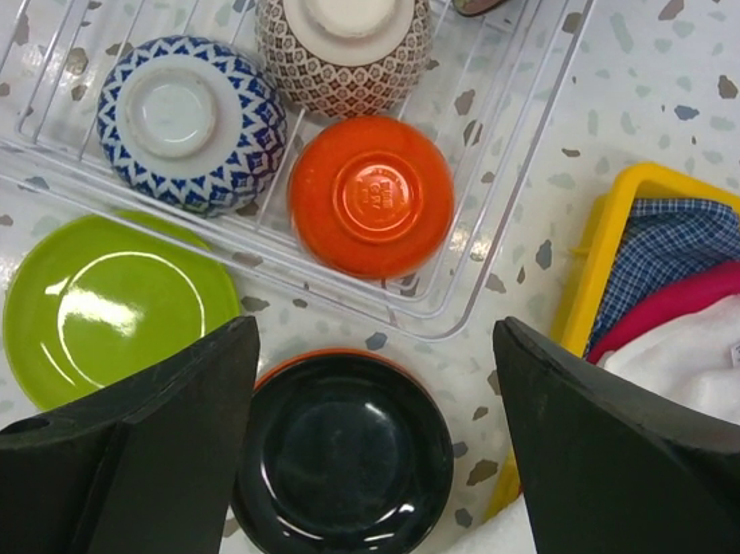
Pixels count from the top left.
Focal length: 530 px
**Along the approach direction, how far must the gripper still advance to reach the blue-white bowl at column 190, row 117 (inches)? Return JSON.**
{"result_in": 6.3}

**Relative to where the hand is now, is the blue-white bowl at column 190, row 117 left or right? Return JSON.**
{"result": "left"}

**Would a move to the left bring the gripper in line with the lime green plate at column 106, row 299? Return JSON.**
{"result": true}

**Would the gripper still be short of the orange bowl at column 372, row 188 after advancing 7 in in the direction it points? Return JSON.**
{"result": false}

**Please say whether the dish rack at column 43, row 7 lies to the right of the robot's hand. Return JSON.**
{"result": false}

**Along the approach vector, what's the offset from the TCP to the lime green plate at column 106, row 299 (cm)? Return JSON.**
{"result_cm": 12.5}

